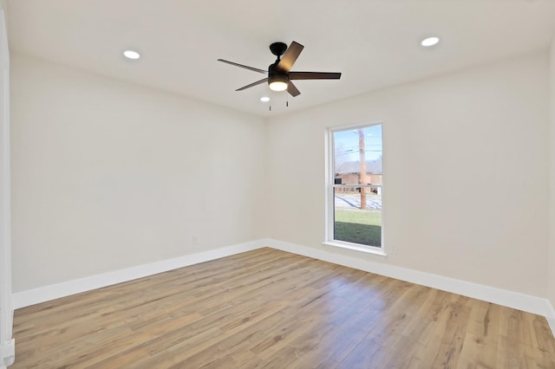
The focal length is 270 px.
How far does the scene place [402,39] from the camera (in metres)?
2.48

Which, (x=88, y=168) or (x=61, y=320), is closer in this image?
(x=61, y=320)

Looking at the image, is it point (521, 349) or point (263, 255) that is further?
point (263, 255)

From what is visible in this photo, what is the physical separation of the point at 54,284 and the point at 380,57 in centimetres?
438

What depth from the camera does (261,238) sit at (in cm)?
530

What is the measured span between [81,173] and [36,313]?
1511 millimetres

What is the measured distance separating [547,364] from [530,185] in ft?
5.43

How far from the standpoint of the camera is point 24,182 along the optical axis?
2812 mm

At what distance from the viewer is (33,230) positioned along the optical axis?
2861 mm

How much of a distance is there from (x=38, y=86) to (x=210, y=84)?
1862 millimetres

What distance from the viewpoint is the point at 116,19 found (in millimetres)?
2213

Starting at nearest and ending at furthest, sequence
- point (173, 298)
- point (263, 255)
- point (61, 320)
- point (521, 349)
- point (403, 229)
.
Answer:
point (521, 349) < point (61, 320) < point (173, 298) < point (403, 229) < point (263, 255)

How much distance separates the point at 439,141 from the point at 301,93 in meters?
1.95

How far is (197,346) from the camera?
6.97ft

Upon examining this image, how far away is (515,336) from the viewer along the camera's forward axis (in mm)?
2256

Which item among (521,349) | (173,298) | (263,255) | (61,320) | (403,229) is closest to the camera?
(521,349)

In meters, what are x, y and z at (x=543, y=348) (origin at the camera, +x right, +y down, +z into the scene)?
(2.10, 1.30, 2.10)

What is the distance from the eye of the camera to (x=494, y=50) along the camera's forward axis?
2674 mm

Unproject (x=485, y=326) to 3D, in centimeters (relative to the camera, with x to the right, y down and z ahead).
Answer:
(188, 129, 240)

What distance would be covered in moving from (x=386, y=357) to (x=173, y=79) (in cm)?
371

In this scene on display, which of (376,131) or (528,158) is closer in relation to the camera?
(528,158)

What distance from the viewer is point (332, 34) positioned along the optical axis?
2414 millimetres

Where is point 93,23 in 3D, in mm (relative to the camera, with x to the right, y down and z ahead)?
(-1576, -1376, 2273)
